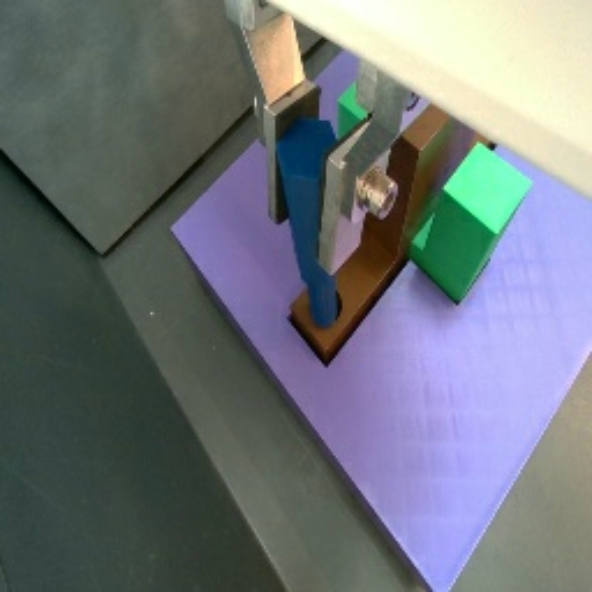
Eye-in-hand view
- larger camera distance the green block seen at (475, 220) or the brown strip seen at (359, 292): the brown strip
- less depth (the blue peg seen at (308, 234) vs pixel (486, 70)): pixel (486, 70)
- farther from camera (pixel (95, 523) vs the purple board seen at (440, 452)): the purple board seen at (440, 452)
